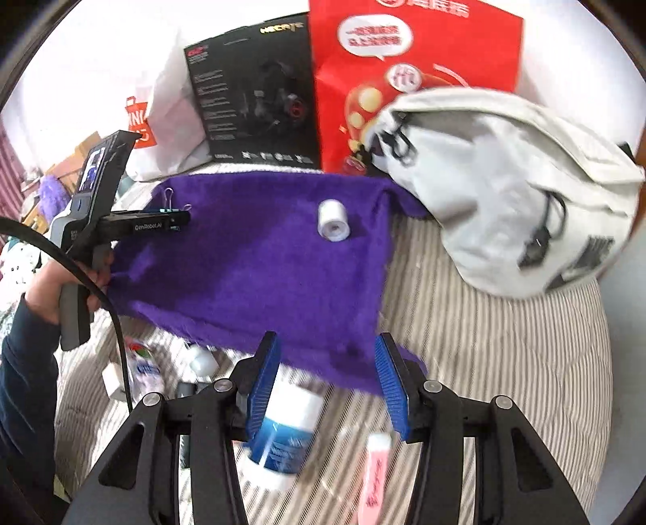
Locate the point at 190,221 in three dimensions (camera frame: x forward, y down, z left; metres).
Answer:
(0.292, -0.072, 0.185)

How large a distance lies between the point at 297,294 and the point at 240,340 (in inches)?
2.88

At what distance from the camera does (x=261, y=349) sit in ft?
0.323

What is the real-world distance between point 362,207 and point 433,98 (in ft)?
0.480

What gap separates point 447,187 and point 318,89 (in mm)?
193

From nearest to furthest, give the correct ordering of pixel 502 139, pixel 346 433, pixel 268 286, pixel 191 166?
pixel 502 139, pixel 346 433, pixel 268 286, pixel 191 166

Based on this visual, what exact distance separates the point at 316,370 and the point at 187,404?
103 mm

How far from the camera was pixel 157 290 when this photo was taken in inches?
9.07

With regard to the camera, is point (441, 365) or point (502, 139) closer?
point (502, 139)

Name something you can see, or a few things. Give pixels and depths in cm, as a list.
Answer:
- bottle (287,428): 13.2 cm
- pink tube (376,477): 12.6 cm
- white roll (333,220): 23.7 cm
- striped bed (485,364): 17.5 cm

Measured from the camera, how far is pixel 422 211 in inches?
10.40

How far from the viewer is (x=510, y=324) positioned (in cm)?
19.4

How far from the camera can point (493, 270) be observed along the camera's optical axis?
0.586 feet

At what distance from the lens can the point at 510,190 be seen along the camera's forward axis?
13.2cm

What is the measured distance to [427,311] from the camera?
20.9 centimetres

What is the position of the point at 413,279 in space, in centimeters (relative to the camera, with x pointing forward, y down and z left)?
(23.1, 0.4, -8.2)

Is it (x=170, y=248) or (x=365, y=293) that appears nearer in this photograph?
(x=365, y=293)

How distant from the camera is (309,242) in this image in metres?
0.256
